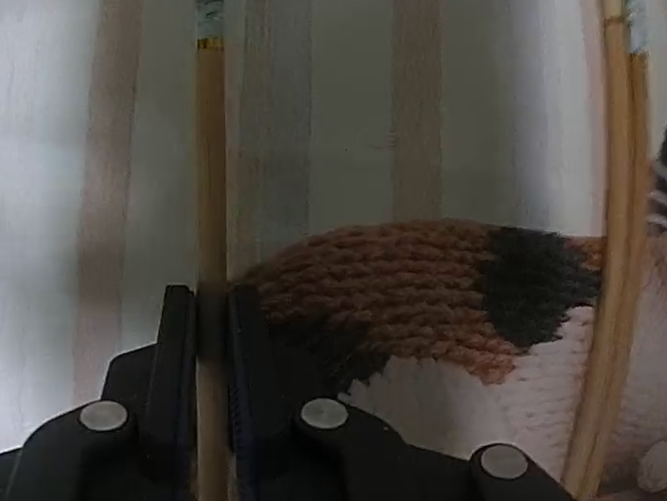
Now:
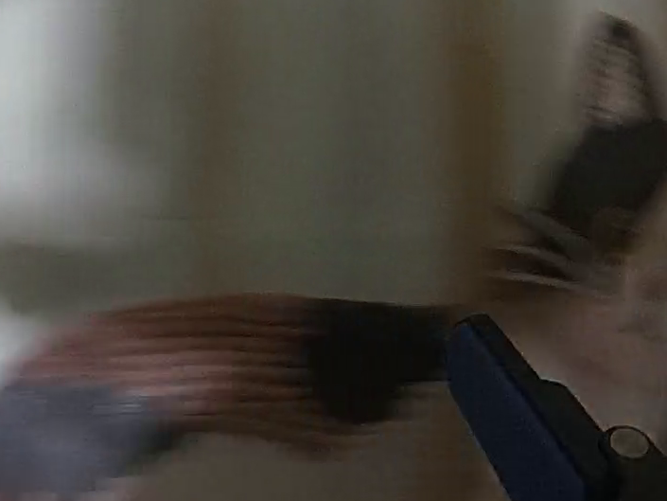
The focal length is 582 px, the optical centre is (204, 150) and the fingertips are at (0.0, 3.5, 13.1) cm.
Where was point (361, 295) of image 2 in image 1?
[528, 224]
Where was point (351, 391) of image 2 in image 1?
[521, 315]
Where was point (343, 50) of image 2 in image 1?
[502, 12]
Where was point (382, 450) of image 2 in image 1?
[545, 372]
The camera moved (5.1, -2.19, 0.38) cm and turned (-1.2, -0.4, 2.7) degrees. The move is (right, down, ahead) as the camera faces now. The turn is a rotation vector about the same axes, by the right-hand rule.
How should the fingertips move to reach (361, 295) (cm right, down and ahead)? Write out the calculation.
In image 1: (528, 224)
Lens distortion: too large to triangulate
Depth ≈ 13.4 cm
Right of the camera ≈ 3.8 cm
Down from the camera ≈ 3.5 cm
Offset = (right, down, depth) - fingertips = (3.8, 3.5, 13.4) - (0.0, 3.5, 13.1) = (3.8, 0.0, 0.3) cm
If I closed now, would that point be between the fingertips? maybe
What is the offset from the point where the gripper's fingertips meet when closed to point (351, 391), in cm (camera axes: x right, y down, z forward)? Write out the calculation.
In image 1: (521, 315)
Lens distortion: too large to triangulate
Depth ≈ 13.1 cm
Right of the camera ≈ 3.6 cm
Down from the camera ≈ 5.9 cm
Offset = (right, down, depth) - fingertips = (3.6, 5.9, 13.1) - (0.0, 3.5, 13.1) = (3.6, 2.4, 0.0) cm
If I closed now, would that point be between the fingertips? no
